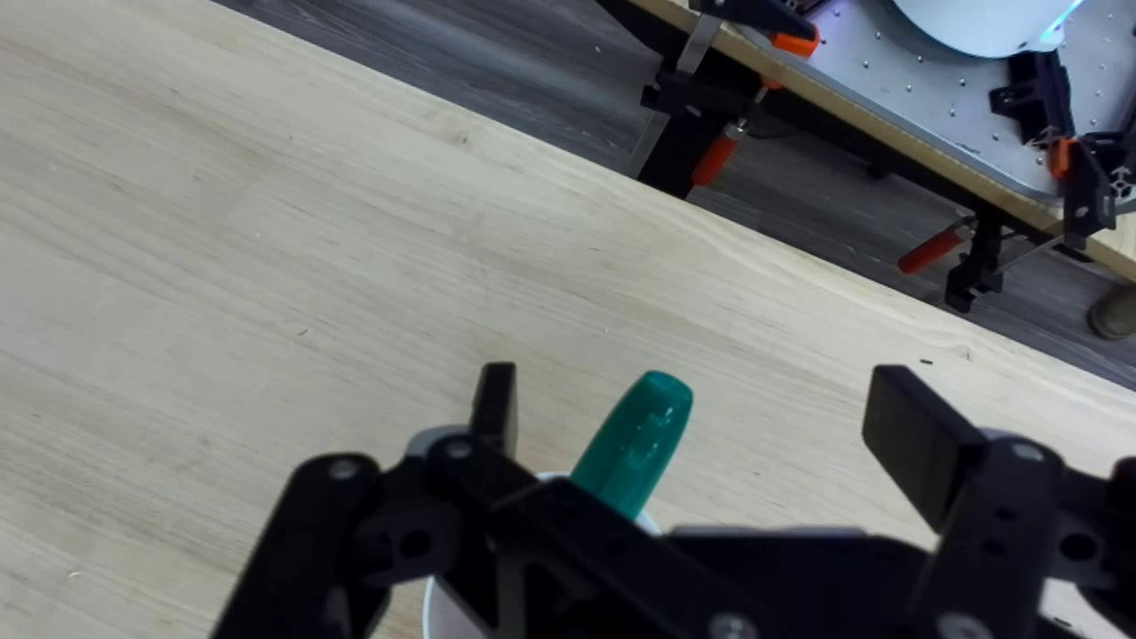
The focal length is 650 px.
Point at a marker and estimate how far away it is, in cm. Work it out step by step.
Pixel: (634, 445)
Opposite edges: (606, 418), (670, 459)
Apparent size = √((670 − 606)² + (459 − 418)²) = 76 px
True size ≈ 1.9 cm
Distance from the camera = focal length × true size ÷ apparent size = 650 × 1.9 ÷ 76 = 16.2 cm
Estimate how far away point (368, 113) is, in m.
0.32
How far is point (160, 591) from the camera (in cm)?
22.9
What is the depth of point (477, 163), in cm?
32.5
